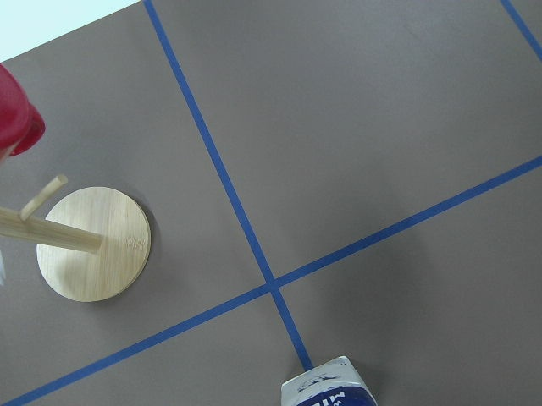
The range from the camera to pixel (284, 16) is 49 centimeters.
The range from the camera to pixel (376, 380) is 40 centimeters.
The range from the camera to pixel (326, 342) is 41 centimeters.
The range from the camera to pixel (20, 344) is 43 centimeters.
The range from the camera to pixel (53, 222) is 36 centimeters.
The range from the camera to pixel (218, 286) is 43 centimeters.
